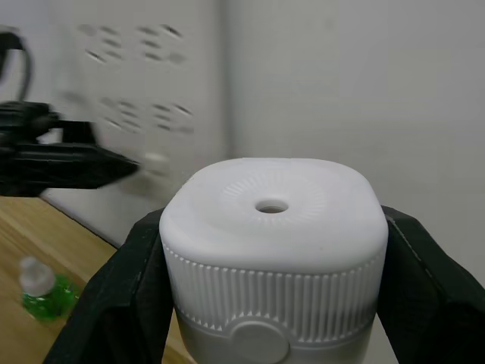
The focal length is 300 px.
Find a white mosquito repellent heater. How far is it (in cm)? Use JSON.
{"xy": [275, 243], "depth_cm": 6.1}
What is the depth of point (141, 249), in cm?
6.7
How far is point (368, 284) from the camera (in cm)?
6.4
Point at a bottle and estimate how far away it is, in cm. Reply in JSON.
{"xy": [49, 299], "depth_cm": 29.2}
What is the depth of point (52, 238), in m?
0.402
